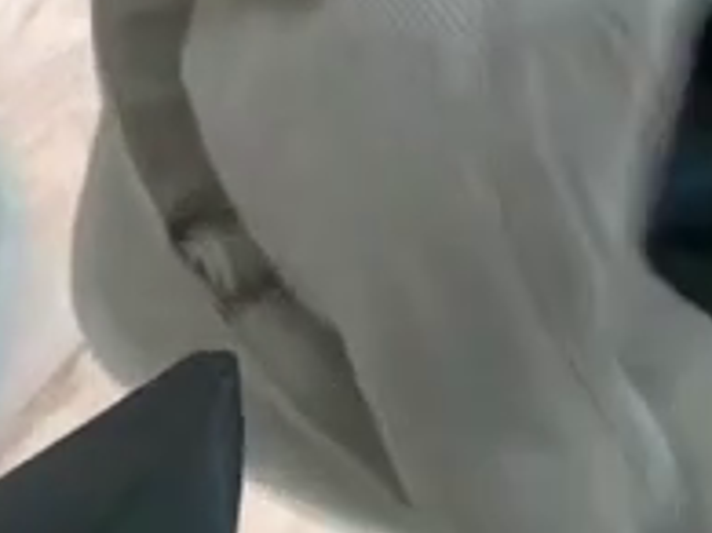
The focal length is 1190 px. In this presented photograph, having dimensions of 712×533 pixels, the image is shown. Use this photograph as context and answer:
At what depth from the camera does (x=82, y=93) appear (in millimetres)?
501

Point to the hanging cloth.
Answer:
(421, 60)

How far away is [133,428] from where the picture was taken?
9.0 centimetres

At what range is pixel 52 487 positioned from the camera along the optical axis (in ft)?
0.26

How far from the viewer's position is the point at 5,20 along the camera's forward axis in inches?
18.86

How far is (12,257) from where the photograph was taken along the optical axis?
18.98 inches

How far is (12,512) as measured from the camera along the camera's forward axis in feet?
0.25

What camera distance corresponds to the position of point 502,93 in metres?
0.14
